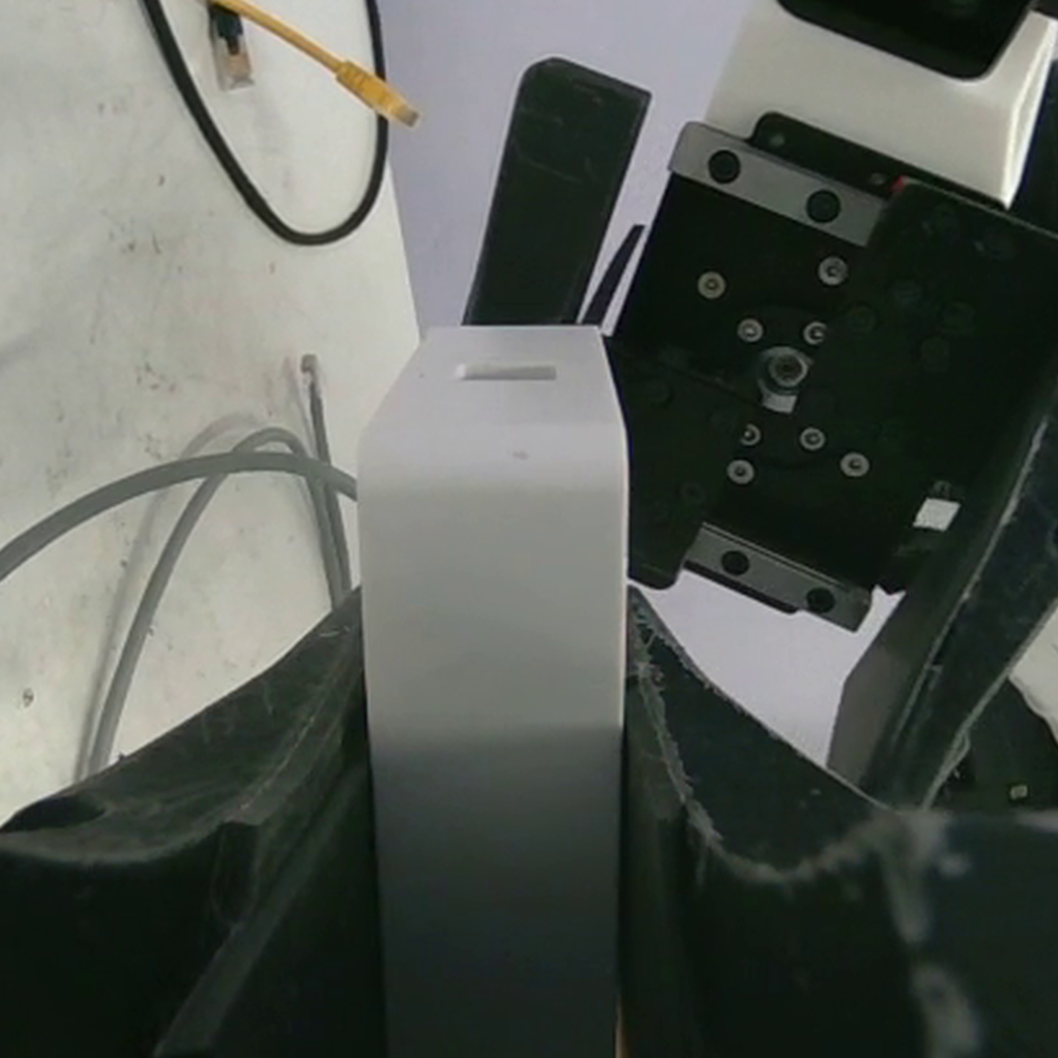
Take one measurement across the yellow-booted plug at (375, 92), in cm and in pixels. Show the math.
Physical size ≈ 4.4 cm
Edge pixels: (339, 65), (416, 122)
Apparent size = √((416 - 339)² + (122 - 65)²) = 96 px
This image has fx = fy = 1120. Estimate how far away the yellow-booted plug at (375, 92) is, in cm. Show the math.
Distance = focal length × physical size / apparent size = 1120 × 4.4 / 96 = 51.3 cm
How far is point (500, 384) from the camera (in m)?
0.11
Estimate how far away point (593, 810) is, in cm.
9.9
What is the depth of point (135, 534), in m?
0.44
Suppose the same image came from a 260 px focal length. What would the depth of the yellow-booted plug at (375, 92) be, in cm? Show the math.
Distance = focal length × physical size / apparent size = 260 × 4.4 / 96 = 11.9 cm
